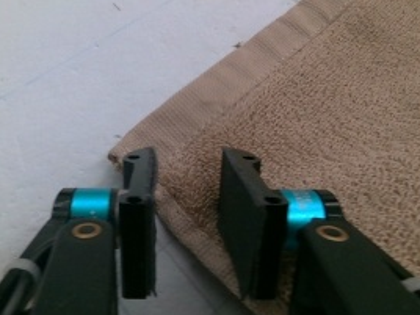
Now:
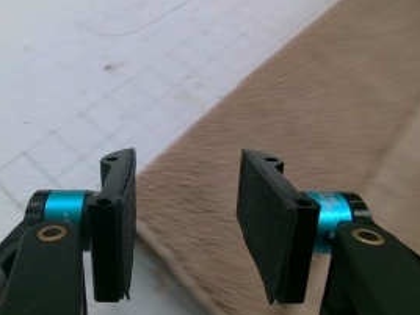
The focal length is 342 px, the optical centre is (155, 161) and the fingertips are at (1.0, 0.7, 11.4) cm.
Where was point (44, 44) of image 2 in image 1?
[143, 1]
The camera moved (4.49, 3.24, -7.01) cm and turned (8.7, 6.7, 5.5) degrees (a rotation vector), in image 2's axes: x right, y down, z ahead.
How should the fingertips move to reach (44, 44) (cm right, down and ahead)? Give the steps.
Match in image 1: (143, 1)
Lens distortion: small
With the camera's turn undone = (143, 1) rotated by (-8.7, -6.7, -5.5) degrees = (92, 63)
Disparity in x = 92 − 44 = 48 px
Pixels from centre = 92 − 155 = -63 px
Depth = (focal length × move right − pixels from centre × move ahead) ÷ disparity = (342 × 4.49 − (-63) × (-7.01)) ÷ 48 = (1535.58 − 441.63) ÷ 48 = 1093.95 ÷ 48 = 22.8 cm
Right of the camera = (x − centre x) × depth ÷ focal length = (44 − 155) × 22.8 ÷ 342 = -7.4 cm
Down from the camera = (y − centre y) × depth ÷ focal length = (44 − 161) × 22.8 ÷ 342 = -7.8 cm
From the fingertips = (right, down, depth) − fingertips = (-7.4, -7.8, 22.8) − (1.0, 0.7, 11.4) = (-8.4, -8.5, 11.4) cm
Is that point where the fingertips would close? no
